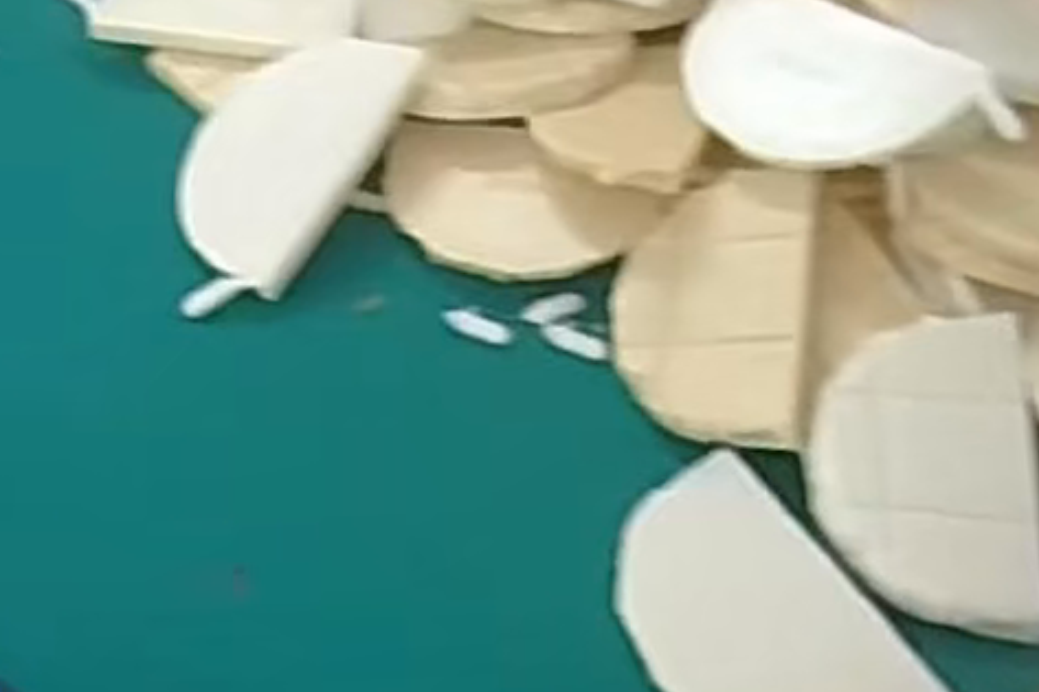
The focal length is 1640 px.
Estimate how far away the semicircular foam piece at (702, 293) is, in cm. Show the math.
Edges: (732, 168), (732, 446)
True size ~ 6.0 cm
Apparent size = 446 - 168 = 278 px
Depth = focal length * true size / apparent size = 1640 * 6.0 / 278 = 35.4 cm
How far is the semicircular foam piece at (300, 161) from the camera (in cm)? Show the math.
Edges: (379, 41), (181, 313)
True size ~ 8.0 cm
Apparent size = sqrt((379 - 181)**2 + (313 - 41)**2) = 336 px
Depth = focal length * true size / apparent size = 1640 * 8.0 / 336 = 39.0 cm
